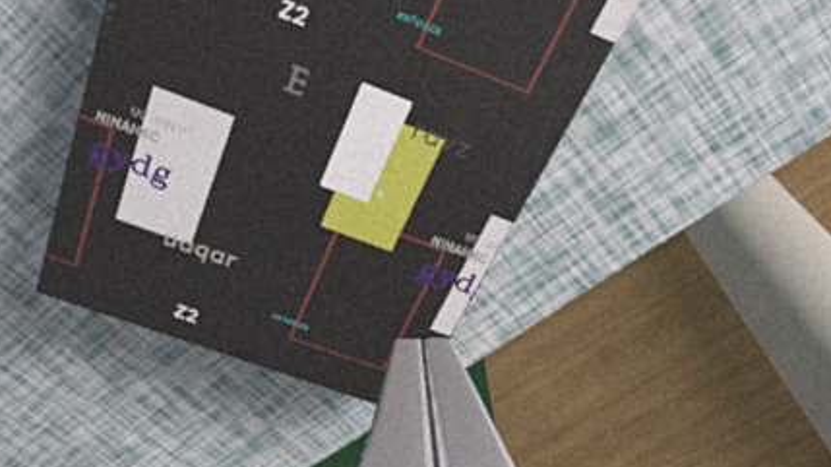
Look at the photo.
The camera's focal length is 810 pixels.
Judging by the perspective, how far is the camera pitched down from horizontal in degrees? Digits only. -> 61
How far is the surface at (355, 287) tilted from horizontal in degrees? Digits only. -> 0
